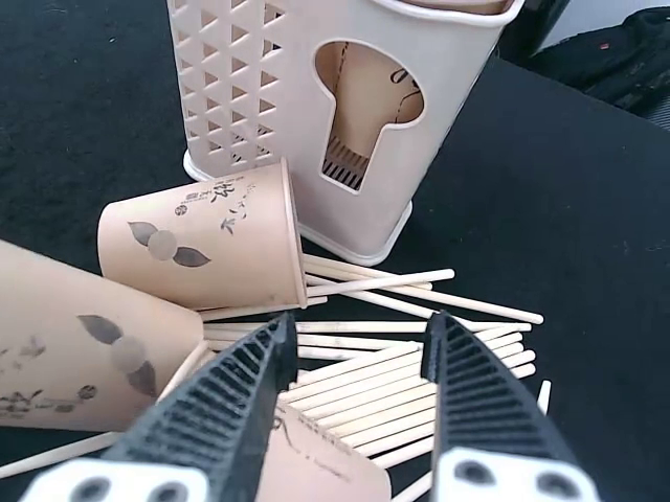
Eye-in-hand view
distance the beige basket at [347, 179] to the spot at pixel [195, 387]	15.0cm
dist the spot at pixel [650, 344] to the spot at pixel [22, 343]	30.3cm
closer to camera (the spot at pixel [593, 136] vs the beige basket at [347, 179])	The beige basket at [347, 179]
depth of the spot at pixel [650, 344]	26.9cm
